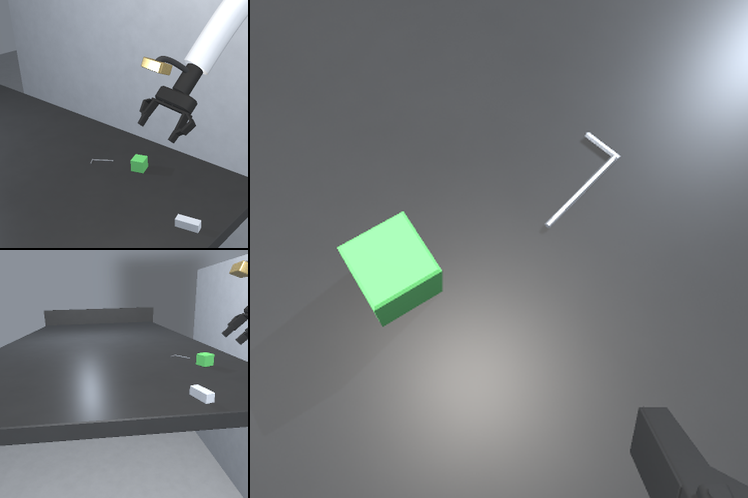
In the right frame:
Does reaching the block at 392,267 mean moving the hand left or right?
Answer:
left
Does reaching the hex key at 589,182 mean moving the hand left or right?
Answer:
right
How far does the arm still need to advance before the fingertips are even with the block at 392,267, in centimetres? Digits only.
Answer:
6.7
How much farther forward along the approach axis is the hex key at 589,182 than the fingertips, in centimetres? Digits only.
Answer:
12.4
